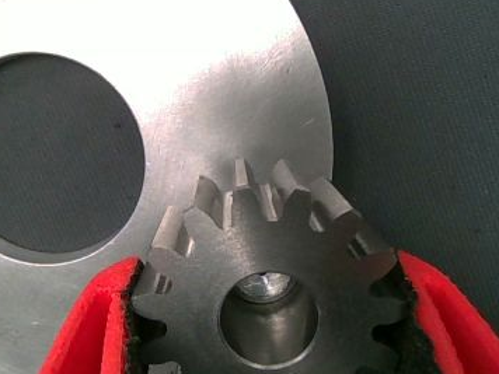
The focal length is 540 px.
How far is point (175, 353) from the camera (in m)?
0.080
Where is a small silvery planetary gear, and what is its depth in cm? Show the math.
Position in the image: (268, 327)
Edge pixels: (149, 252), (393, 362)
Span in pixels = √((393 - 149)² + (362 - 252)²) = 268 px
True span ≈ 4.0 cm
Depth = focal length × true span / span in pixels = 540 × 4.0 / 268 = 8.1 cm
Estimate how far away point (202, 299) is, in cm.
7.9
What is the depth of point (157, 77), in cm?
12.4
